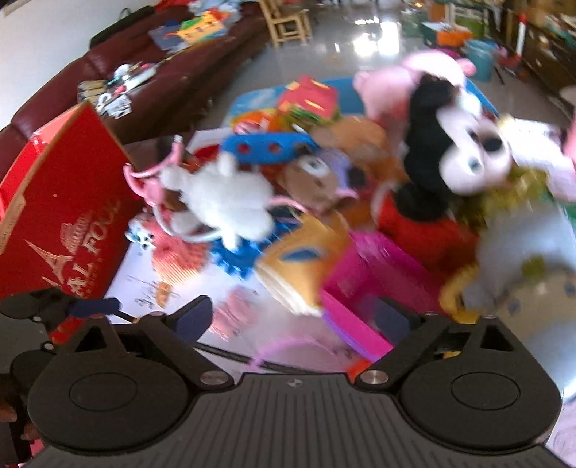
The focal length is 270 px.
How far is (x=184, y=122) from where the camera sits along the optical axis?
4.602 ft

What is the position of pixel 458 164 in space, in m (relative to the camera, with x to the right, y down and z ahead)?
(0.142, -0.058, 0.191)

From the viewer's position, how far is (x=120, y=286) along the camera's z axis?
0.371m

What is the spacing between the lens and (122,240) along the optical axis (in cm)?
45.3

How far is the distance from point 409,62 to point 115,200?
553 millimetres

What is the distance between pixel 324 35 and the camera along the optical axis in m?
2.262

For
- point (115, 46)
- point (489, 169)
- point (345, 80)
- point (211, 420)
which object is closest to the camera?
point (211, 420)

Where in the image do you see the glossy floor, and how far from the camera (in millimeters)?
(382, 37), 1996 millimeters

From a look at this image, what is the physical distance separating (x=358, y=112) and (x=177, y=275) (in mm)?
412

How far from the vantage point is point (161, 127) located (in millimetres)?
1233

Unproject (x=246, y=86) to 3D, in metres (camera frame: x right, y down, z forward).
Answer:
(-0.310, -1.086, 1.796)

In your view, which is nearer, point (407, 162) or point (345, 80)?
point (407, 162)

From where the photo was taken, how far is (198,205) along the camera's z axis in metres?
0.320

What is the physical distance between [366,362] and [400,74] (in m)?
0.371

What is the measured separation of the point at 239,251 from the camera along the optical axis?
1.111ft

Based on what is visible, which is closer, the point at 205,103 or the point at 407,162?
the point at 407,162

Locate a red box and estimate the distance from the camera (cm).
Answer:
(65, 216), 32.9 cm

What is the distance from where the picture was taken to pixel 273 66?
1.951 m

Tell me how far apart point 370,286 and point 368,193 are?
0.124 m
